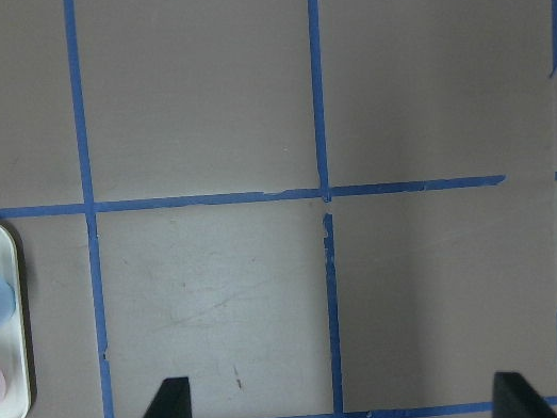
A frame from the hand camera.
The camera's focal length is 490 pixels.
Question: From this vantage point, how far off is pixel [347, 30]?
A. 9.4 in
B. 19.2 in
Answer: B

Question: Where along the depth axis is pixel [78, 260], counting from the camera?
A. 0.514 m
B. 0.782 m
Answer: A

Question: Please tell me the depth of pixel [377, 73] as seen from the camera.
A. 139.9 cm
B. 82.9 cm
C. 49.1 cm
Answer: C

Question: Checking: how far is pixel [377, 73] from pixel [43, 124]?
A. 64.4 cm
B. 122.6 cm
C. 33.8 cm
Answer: C

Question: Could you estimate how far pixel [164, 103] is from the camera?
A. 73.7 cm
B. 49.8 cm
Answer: B

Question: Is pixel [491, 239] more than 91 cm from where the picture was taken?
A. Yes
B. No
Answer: B

